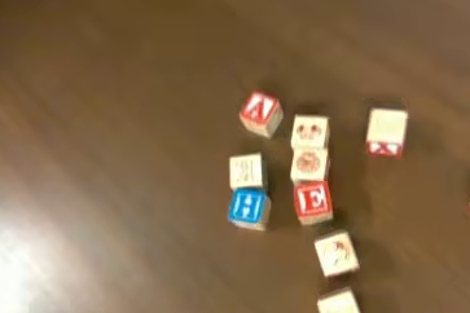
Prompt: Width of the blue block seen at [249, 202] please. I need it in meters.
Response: 0.033 meters

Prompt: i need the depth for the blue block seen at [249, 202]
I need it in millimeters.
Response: 389 millimeters

